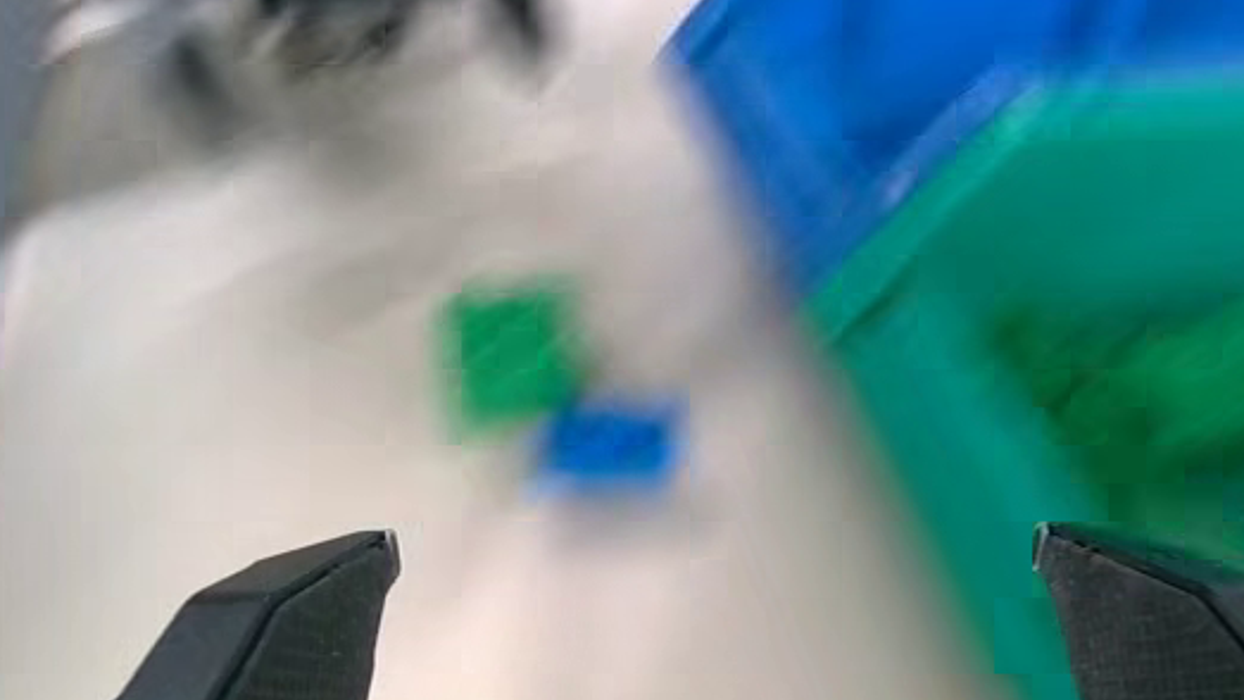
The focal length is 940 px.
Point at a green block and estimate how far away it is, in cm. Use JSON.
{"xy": [507, 339], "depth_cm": 22.7}
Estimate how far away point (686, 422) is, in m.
0.242
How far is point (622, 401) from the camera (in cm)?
24.4
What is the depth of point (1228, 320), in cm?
24.2
